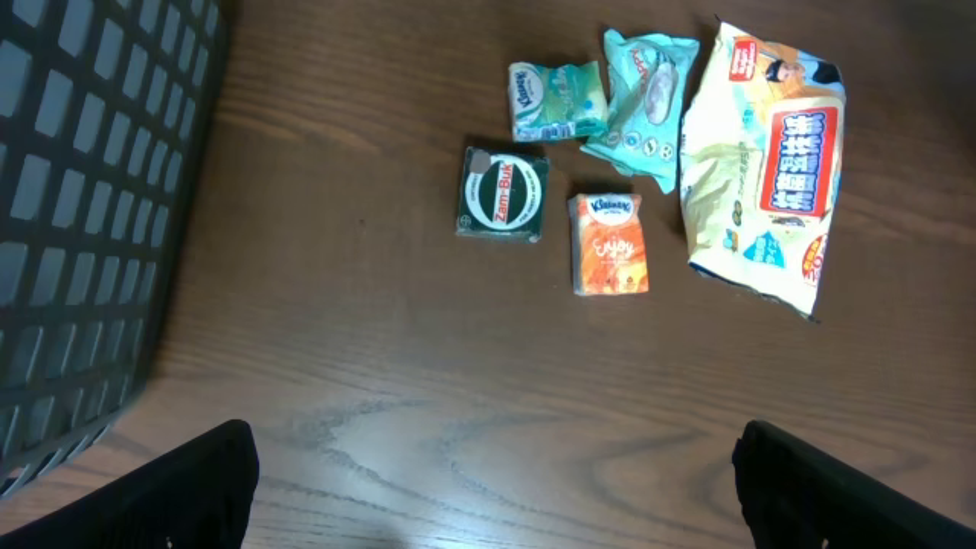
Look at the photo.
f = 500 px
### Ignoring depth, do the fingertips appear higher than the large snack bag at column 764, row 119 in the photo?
no

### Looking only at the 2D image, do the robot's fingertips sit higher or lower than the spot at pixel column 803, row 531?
higher

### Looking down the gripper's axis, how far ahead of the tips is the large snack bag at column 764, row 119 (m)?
0.321 m

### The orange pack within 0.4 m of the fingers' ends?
yes

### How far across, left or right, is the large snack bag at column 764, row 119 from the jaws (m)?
right: 0.209 m

